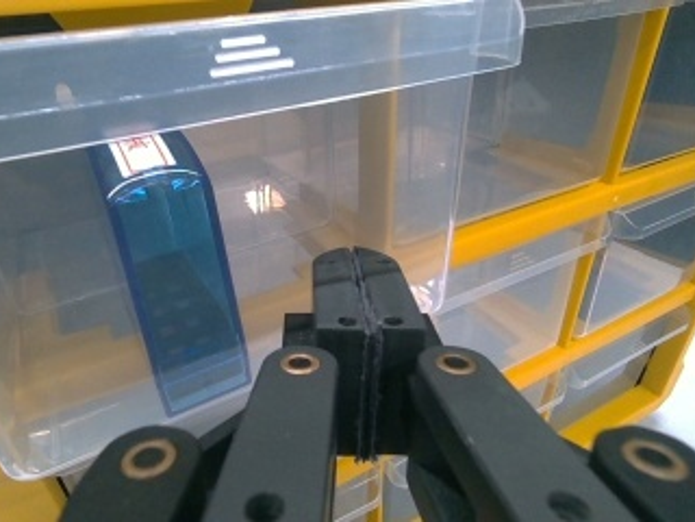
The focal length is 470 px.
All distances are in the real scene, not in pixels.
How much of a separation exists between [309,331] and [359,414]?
0.060 feet

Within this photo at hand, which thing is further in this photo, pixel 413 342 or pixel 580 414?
pixel 580 414

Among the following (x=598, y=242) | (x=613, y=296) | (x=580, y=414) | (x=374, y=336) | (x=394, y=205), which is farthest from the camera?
(x=580, y=414)

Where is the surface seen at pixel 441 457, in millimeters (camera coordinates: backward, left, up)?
(-72, -14, -29)

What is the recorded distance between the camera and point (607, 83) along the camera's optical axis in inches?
7.79

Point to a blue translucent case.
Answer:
[172, 286]

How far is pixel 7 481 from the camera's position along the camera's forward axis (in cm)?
9.7

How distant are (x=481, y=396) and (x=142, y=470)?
4.6 centimetres

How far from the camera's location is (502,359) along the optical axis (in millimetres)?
248

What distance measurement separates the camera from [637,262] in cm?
27.5

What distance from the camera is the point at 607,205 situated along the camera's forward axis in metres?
0.225

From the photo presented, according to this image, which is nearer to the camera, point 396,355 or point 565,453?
point 565,453

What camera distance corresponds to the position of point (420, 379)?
0.075 metres

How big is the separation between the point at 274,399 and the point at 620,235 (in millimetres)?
216

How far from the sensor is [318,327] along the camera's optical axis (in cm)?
8.4

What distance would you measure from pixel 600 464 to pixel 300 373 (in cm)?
4.0

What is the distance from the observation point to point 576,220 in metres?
0.216

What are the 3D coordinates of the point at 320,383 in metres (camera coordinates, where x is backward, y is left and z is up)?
(-0.069, 0.004, -0.018)
